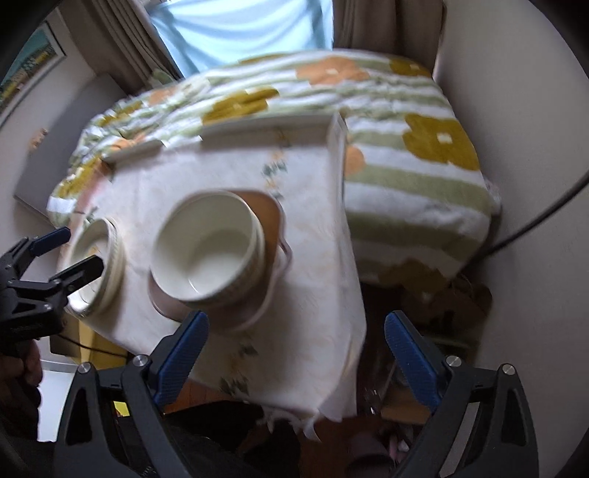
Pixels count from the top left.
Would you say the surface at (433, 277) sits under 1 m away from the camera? Yes
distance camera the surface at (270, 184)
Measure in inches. About 11.6 in.
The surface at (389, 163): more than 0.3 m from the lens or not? Yes
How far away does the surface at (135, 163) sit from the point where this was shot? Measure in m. 0.390 m or so.
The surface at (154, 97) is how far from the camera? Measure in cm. 88.7 cm from the camera.
